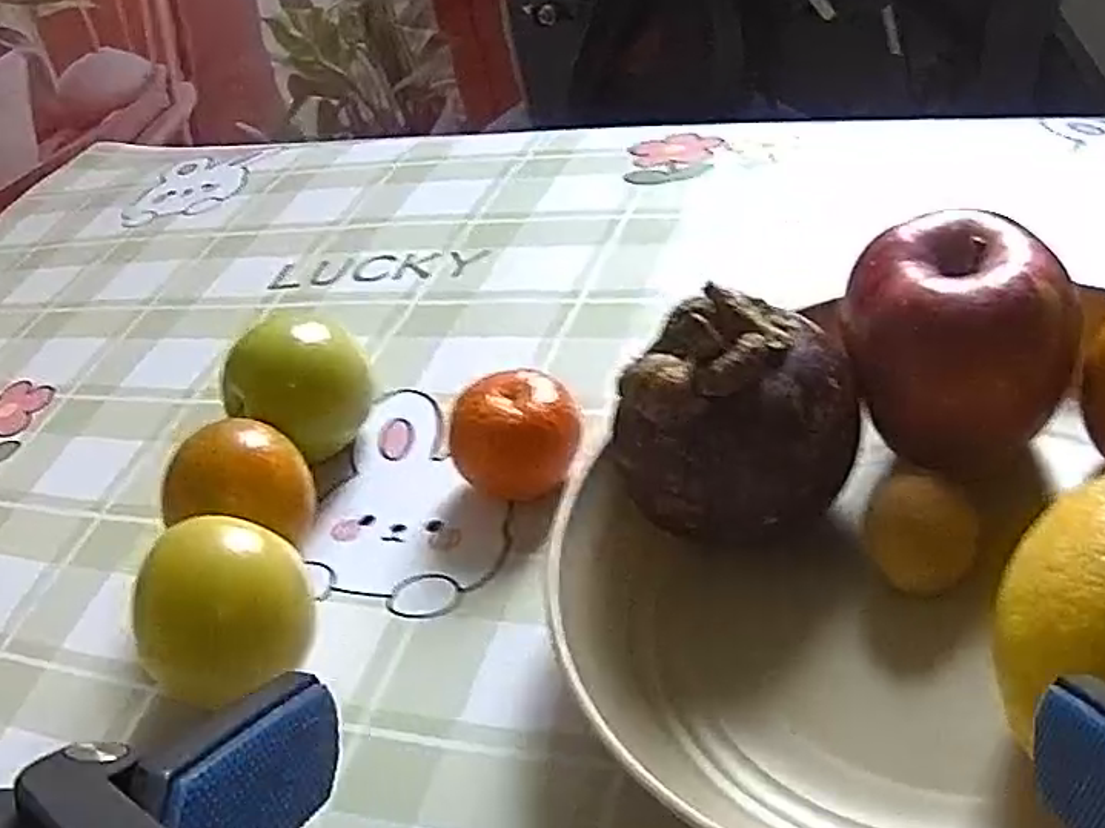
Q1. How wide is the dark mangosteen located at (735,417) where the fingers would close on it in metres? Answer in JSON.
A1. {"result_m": 0.056}

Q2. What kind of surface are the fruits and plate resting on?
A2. A table with a green-and-white checked cover

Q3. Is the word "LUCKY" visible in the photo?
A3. Yes, it is

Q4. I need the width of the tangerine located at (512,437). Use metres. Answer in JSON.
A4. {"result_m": 0.036}

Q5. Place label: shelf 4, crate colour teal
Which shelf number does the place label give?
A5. Shelf 4

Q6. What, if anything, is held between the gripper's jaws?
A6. Nothing, they are open

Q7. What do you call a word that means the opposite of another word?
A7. An antonym

